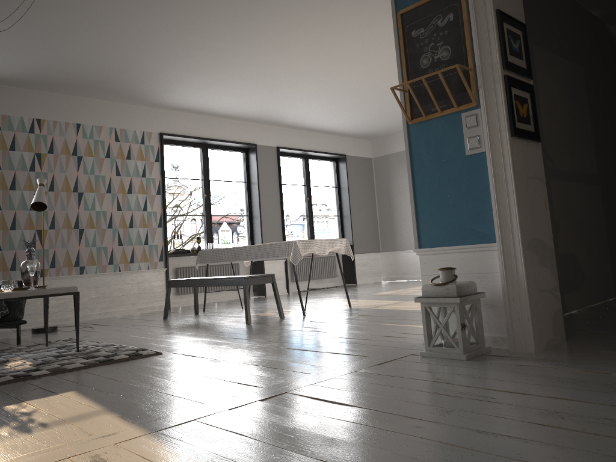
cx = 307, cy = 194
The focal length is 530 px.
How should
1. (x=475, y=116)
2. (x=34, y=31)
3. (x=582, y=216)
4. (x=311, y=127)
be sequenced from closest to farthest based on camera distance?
(x=475, y=116) → (x=582, y=216) → (x=34, y=31) → (x=311, y=127)

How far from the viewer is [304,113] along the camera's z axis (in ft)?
29.3

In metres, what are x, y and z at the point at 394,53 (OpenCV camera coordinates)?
(1.06, -1.73, 6.52)

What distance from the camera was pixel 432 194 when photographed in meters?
3.35

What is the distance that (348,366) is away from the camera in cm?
283

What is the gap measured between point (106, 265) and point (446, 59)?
560cm

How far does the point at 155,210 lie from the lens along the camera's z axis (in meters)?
7.80

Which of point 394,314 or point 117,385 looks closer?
point 117,385

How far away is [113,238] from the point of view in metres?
7.32

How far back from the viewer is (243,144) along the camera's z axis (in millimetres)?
9058

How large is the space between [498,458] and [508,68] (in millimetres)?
2222

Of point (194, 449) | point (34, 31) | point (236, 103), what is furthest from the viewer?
point (236, 103)

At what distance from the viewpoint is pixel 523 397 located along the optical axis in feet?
6.68

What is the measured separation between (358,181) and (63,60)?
21.1 ft

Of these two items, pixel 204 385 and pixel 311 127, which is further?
pixel 311 127

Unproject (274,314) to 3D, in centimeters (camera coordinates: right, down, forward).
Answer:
(-37, 133, 591)

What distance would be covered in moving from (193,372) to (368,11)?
12.8ft

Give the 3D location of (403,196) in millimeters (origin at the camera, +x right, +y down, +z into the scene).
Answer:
(1944, 36, 10850)

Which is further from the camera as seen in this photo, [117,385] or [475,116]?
[475,116]

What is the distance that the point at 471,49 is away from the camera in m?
3.17

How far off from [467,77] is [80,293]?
5.75 metres

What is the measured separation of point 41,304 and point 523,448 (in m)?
6.41

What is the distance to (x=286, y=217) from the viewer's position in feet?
167
